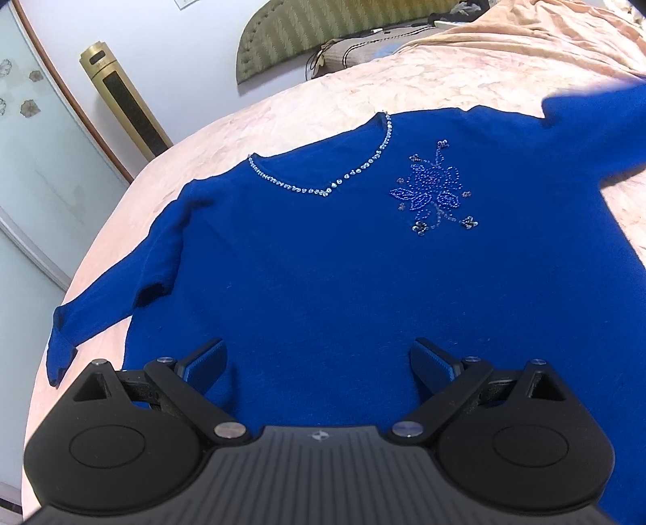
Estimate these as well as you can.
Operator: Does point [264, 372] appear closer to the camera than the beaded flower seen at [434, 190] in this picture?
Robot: yes
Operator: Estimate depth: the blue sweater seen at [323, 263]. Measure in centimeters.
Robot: Around 21.5 cm.
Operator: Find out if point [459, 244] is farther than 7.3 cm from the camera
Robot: yes
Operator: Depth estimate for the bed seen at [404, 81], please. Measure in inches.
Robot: Estimated at 15.8 in.
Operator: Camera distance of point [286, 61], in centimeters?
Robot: Looks like 115.3 cm.
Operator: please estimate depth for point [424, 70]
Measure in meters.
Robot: Somewhere near 0.410 m.
